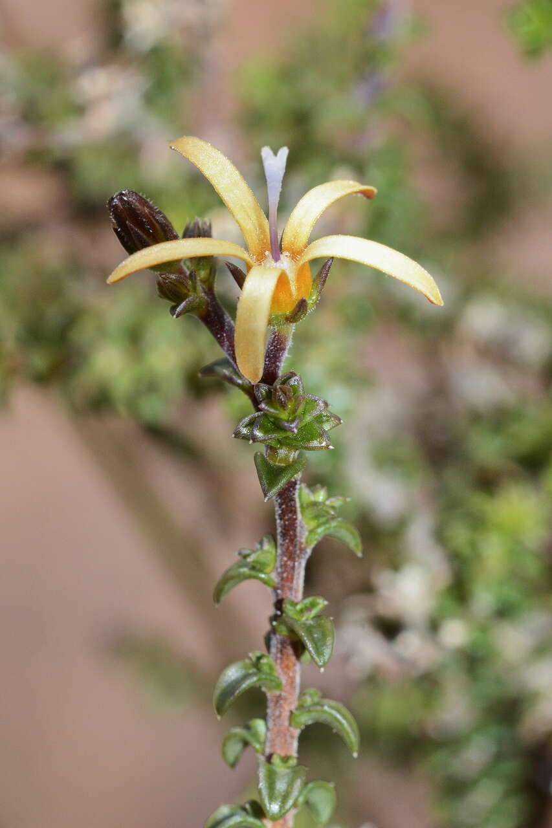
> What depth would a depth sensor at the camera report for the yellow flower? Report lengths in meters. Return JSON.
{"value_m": 0.042}
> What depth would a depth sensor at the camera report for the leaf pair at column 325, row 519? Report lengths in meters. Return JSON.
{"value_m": 0.044}
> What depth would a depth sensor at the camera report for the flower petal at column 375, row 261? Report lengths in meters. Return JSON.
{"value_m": 0.039}
